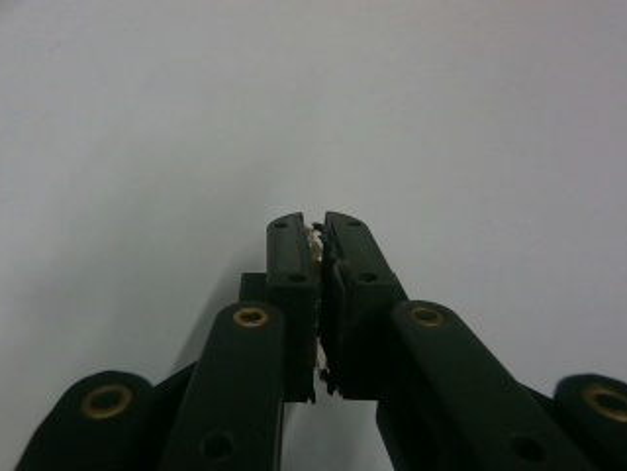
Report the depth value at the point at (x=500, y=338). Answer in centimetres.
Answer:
12.4 cm
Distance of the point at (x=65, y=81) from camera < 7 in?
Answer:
Yes
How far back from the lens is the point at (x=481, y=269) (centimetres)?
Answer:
13.2 cm
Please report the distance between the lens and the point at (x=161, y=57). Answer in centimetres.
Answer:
14.9 cm
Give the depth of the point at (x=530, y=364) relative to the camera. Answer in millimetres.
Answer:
122 mm
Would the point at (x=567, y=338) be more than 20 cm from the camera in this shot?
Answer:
No
